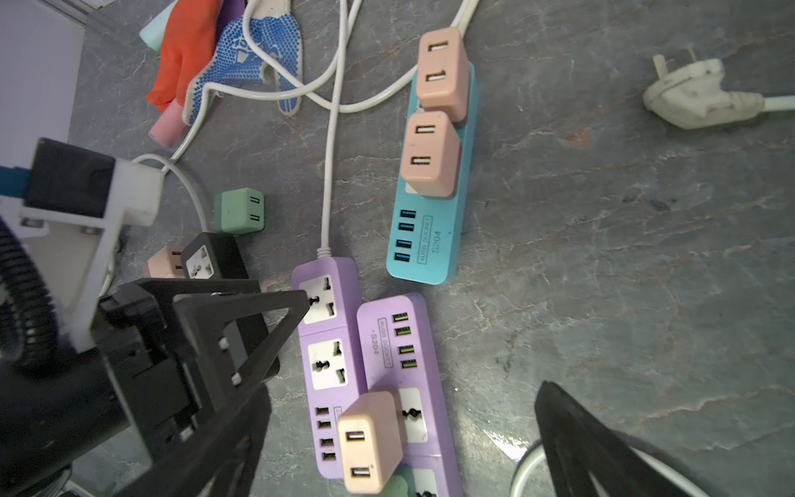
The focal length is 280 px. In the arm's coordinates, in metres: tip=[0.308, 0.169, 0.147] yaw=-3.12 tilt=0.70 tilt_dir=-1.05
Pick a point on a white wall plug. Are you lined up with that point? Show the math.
White wall plug: pixel (697, 98)
Where the gripper would land, going straight down: (463, 331)
Offset right in the picture ≈ 0.142 m
Offset up in the picture ≈ 0.133 m
Picture right, in the arm's axes = (cos(yaw), sin(yaw)) = (cos(-3.12), sin(-3.12)) = (-1.000, -0.022)
Picture up, in the arm's axes = (-sin(yaw), cos(yaw)) = (0.022, -1.000)
Move = offset right · picture right + offset up · picture up = 0.142 · (-1.000, -0.022) + 0.133 · (0.022, -1.000) = (-0.139, -0.136) m
Target = tip + move = (0.308, 0.169) + (-0.139, -0.136) = (0.169, 0.033) m
Distance to move = √((-0.139)² + (-0.136)²) = 0.194 m
Lined up (within 0.02 m)? 0.194 ≥ 0.02, so no
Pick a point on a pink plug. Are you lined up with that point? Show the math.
Pink plug: pixel (369, 439)
Where the gripper would land, going straight down: (463, 331)
Offset right in the picture ≈ -0.044 m
Offset up in the picture ≈ -0.048 m
Picture right, in the arm's axes = (cos(yaw), sin(yaw)) = (cos(-3.12), sin(-3.12)) = (-1.000, -0.022)
Picture up, in the arm's axes = (-sin(yaw), cos(yaw)) = (0.022, -1.000)
Move = offset right · picture right + offset up · picture up = -0.044 · (-1.000, -0.022) + (-0.048) · (0.022, -1.000) = (0.043, 0.049) m
Target = tip + move = (0.308, 0.169) + (0.043, 0.049) = (0.351, 0.218) m
Distance to move = √(0.043² + 0.049²) = 0.065 m
Lined up (within 0.02 m)? 0.065 ≥ 0.02, so no
